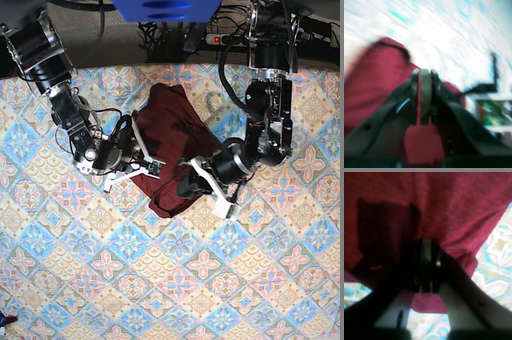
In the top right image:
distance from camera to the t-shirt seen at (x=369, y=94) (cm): 18.9
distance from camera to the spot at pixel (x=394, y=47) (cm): 22.9
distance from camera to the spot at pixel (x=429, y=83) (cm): 9.7
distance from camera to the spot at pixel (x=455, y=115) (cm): 7.0
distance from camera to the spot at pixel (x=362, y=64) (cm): 19.5
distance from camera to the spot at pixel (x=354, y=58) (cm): 19.1
